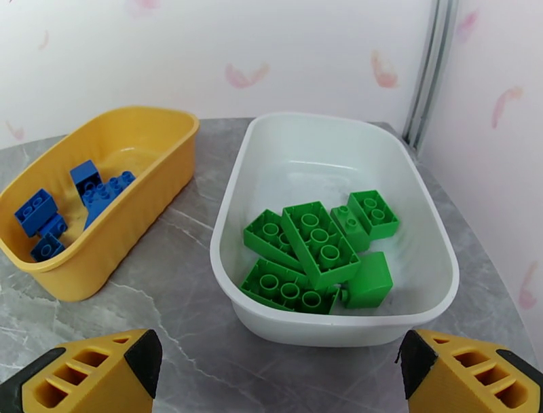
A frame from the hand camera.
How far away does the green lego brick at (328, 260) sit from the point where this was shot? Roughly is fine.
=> 18 cm
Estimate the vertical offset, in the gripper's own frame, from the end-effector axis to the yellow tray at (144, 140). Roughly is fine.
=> 1 cm up
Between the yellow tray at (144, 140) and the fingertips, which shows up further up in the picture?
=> the yellow tray at (144, 140)
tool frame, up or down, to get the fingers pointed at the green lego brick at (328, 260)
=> down
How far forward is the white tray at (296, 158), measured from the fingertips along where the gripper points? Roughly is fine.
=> 27 cm
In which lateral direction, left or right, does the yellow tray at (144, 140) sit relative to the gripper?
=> left
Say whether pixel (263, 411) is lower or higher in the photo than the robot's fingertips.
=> lower
